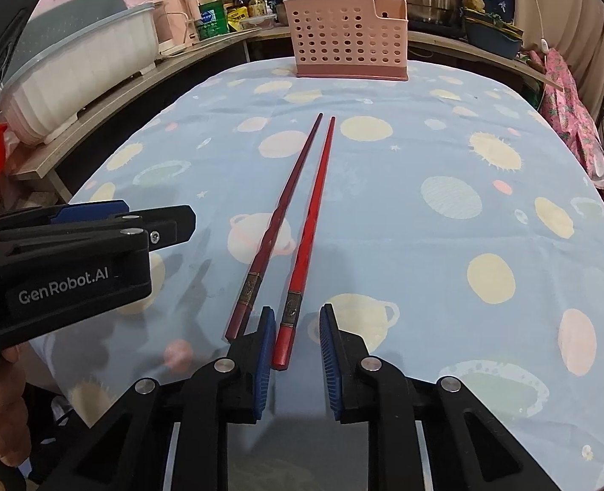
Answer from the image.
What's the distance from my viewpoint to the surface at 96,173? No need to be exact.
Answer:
approximately 289 millimetres
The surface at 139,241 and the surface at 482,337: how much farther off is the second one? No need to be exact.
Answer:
approximately 46 millimetres
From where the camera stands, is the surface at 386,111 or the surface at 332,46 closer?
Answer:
the surface at 386,111
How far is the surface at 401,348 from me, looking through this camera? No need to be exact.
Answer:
approximately 115 millimetres
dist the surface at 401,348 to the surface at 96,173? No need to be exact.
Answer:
approximately 421 millimetres
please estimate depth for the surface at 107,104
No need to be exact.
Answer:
approximately 325 millimetres
